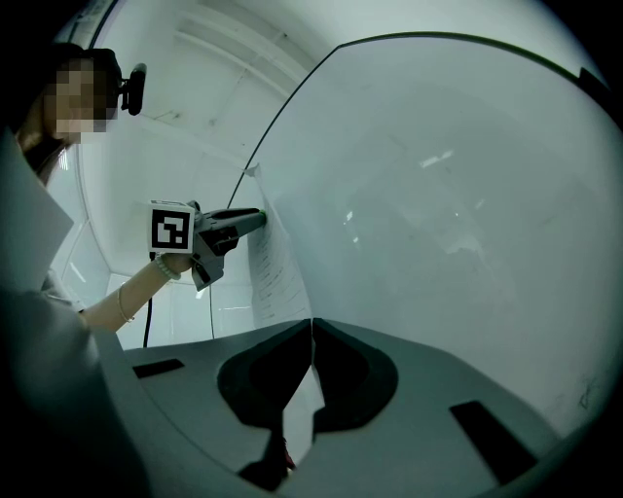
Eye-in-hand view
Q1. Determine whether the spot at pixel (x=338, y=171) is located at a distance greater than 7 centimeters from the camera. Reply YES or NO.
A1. YES.

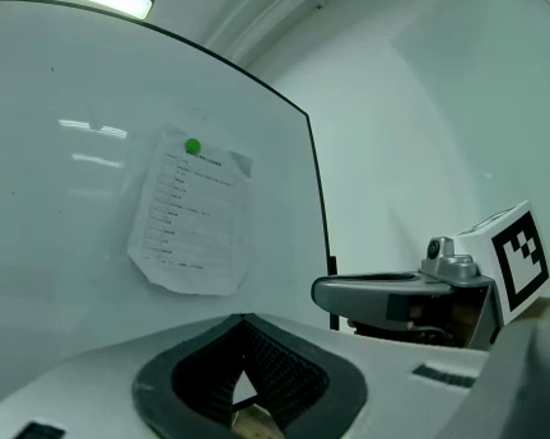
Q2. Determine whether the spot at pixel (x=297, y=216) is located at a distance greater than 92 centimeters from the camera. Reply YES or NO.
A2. NO.

